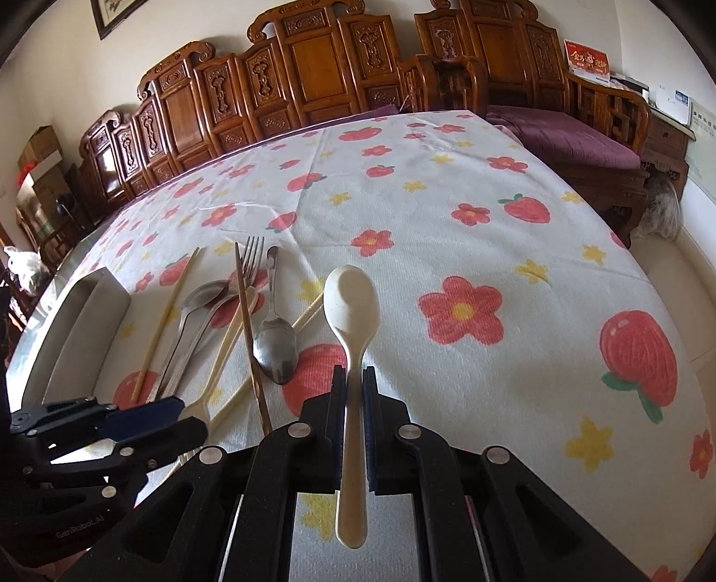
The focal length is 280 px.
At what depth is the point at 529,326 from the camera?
0.151 m

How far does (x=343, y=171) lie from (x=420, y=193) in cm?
12.3

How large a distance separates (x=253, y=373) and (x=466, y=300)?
0.468 ft

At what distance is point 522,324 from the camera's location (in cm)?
15.3

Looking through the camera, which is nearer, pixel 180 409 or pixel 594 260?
pixel 180 409

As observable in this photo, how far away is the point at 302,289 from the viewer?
0.212 metres

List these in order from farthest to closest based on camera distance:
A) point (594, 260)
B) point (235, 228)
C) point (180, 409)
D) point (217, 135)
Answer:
point (217, 135) → point (235, 228) → point (594, 260) → point (180, 409)

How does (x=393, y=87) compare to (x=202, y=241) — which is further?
(x=393, y=87)

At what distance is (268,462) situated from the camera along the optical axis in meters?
0.061

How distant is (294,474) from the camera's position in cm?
6.2

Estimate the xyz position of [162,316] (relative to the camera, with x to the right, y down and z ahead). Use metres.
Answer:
(-0.187, 0.022, 0.225)

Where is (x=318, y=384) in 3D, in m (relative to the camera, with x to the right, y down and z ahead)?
(-0.023, 0.054, 0.156)

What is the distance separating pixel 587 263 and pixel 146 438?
307 millimetres

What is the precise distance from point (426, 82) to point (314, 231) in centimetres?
54.1

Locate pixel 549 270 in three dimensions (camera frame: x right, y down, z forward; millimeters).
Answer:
(141, -17, 175)

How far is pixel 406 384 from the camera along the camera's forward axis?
14.6 cm

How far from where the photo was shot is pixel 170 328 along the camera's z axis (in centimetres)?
21.7

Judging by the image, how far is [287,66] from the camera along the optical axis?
911 millimetres

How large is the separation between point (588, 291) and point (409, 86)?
91.0 cm

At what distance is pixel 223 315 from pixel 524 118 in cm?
100.1

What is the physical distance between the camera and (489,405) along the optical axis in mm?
127

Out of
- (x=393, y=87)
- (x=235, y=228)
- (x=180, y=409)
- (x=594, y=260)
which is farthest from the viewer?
(x=393, y=87)

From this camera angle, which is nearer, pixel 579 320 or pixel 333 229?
pixel 579 320
